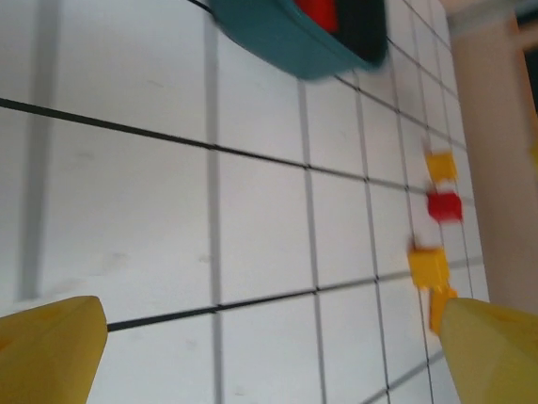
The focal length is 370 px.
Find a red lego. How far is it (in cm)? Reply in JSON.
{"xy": [443, 205], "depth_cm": 48.3}
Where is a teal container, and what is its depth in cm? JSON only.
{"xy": [257, 13], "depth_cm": 23.4}
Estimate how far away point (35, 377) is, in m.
0.067
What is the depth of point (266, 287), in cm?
25.5
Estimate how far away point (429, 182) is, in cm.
51.7
